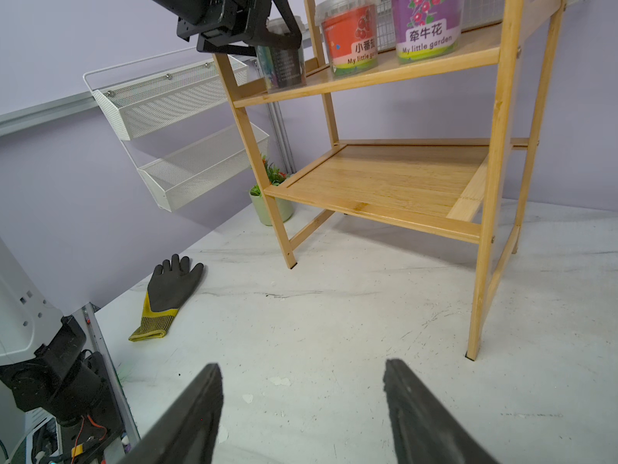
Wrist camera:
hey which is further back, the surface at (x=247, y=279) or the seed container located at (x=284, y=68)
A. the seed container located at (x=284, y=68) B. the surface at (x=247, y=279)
B.
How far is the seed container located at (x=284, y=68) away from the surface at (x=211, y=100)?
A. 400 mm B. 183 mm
A.
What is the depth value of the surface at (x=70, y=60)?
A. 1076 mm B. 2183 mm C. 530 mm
C.
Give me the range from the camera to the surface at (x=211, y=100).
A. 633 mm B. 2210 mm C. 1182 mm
A.
